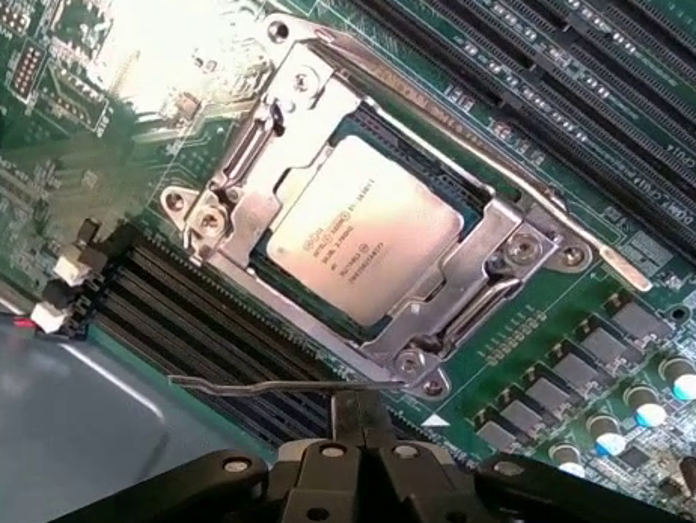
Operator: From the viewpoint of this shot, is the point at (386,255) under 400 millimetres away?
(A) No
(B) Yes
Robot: (B) Yes
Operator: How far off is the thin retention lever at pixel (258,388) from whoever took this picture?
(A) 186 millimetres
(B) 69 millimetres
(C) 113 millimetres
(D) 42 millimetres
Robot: (A) 186 millimetres
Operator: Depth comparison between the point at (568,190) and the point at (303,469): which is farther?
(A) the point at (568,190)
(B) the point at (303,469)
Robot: (A) the point at (568,190)
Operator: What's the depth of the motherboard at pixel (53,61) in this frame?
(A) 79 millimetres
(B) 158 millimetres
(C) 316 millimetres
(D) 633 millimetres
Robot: (B) 158 millimetres
